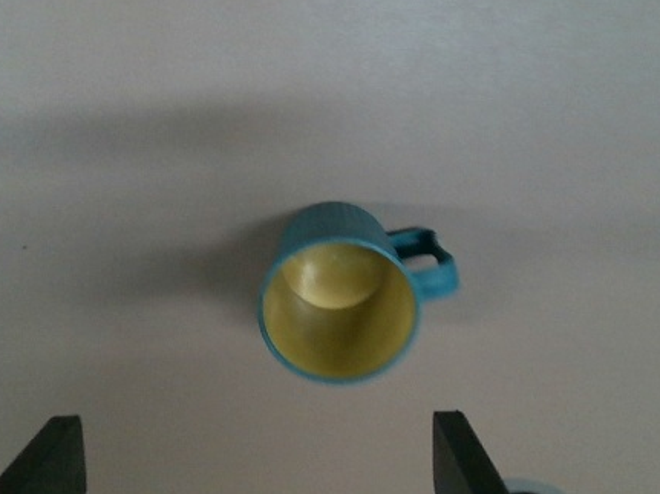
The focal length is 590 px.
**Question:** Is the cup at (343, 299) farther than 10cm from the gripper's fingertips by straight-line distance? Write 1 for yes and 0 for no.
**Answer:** 1

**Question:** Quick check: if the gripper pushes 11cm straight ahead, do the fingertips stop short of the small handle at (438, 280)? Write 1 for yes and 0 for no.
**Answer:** 1

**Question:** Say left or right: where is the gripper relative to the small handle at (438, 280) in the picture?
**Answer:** left

